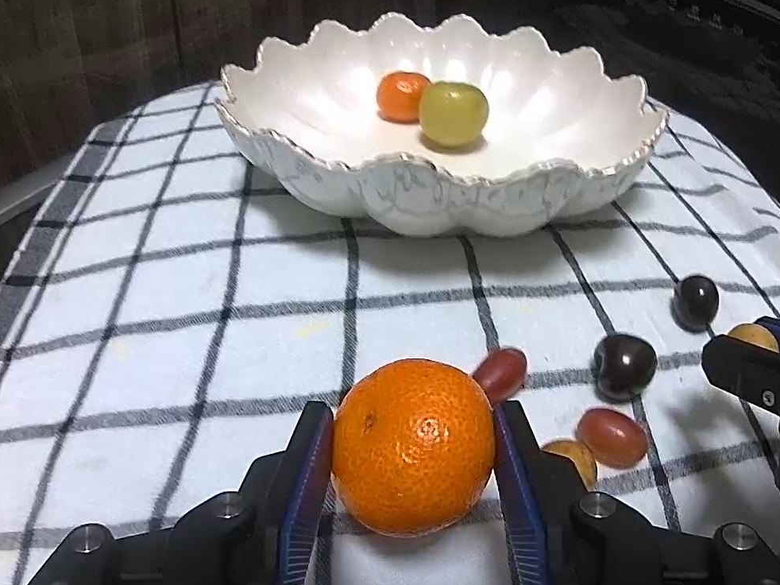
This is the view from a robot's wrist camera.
Operator: Could you work out how the green fruit located at (454, 109) must move to reach the checked cloth located at (159, 331), in terms of the camera's left/right, up/down and forward/back?
A) left 147 mm, down 137 mm, back 94 mm
B) left 147 mm, up 137 mm, back 94 mm
C) right 147 mm, up 137 mm, back 94 mm
D) right 147 mm, down 137 mm, back 94 mm
Robot: A
Operator: if the fingers only open to 100 mm, is the green fruit located at (454, 109) too wide for them?
A) No
B) Yes
Robot: A
